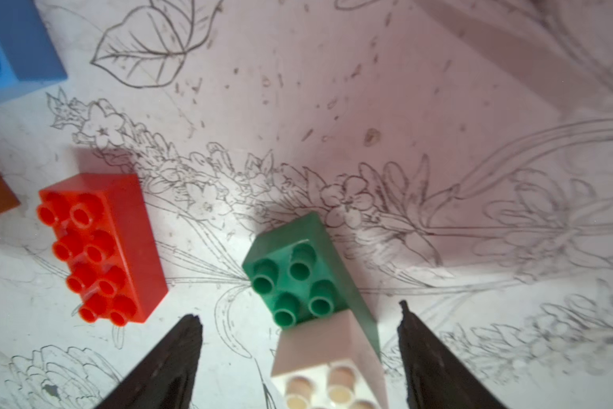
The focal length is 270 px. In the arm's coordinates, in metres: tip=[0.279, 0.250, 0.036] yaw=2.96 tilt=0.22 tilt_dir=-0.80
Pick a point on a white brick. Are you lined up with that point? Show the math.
White brick: pixel (329, 373)
Going straight down, the gripper lands at: (303, 312)
Gap right in the image ≈ 0.011 m
Gap up in the image ≈ -0.007 m
Image right, in the arm's axes = (cos(yaw), sin(yaw)) = (cos(2.96), sin(2.96)) = (-0.984, 0.181)
Image up, in the arm's axes = (-sin(yaw), cos(yaw)) = (-0.181, -0.984)
Move = gap right × image right + gap up × image up = 0.011 × (-0.984, 0.181) + (-0.007) × (-0.181, -0.984) = (-0.010, 0.009) m
Target = tip + move = (0.279, 0.250) + (-0.010, 0.009) = (0.269, 0.259) m
Distance to move = √((-0.010)² + 0.009²) = 0.013 m
Lined up (within 0.02 m)? 0.013 < 0.02, so yes
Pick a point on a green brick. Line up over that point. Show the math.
Green brick: pixel (294, 274)
Going straight down, the gripper lands at: (303, 312)
Gap right in the image ≈ -0.003 m
Gap up in the image ≈ 0.017 m
Image right, in the arm's axes = (cos(yaw), sin(yaw)) = (cos(2.96), sin(2.96)) = (-0.984, 0.181)
Image up, in the arm's axes = (-sin(yaw), cos(yaw)) = (-0.181, -0.984)
Move = gap right × image right + gap up × image up = -0.003 × (-0.984, 0.181) + 0.017 × (-0.181, -0.984) = (0.000, -0.017) m
Target = tip + move = (0.279, 0.250) + (0.000, -0.017) = (0.279, 0.233) m
Distance to move = √(0.000² + (-0.017)²) = 0.017 m
Already lined up (within 0.02 m)? 0.017 < 0.02, so yes
